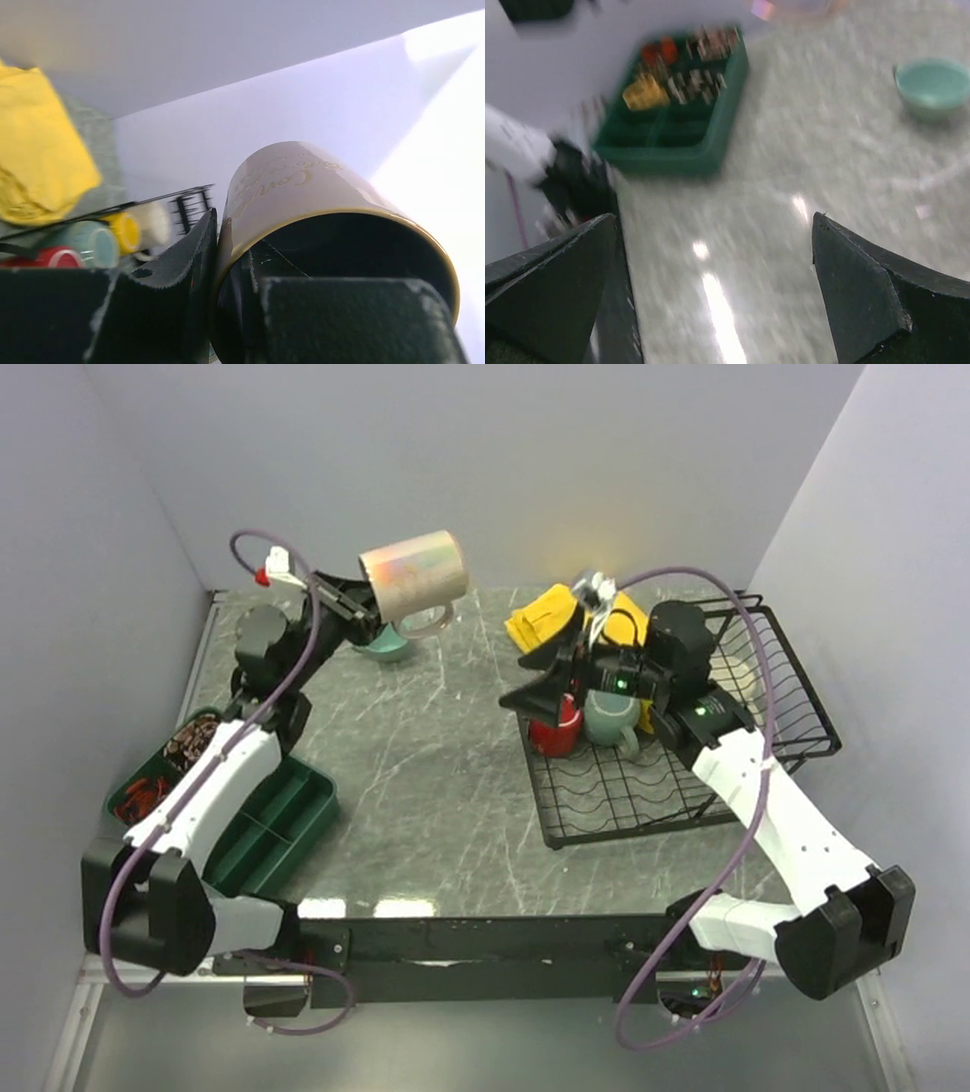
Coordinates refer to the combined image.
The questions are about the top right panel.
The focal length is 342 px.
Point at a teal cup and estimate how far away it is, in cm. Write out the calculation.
Location: (934, 87)
Edge pixels: (926, 58), (945, 118)
Span in pixels = √((945 − 926)² + (118 − 58)²) = 63 px
Actual span ≈ 9.4 cm
Depth = focal length × actual span ÷ span in pixels = 342 × 9.4 ÷ 63 = 51.0 cm
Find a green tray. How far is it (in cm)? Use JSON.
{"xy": [672, 117], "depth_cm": 61.9}
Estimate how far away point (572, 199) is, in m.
0.558
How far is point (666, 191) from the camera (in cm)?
59.4
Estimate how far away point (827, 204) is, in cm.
48.7
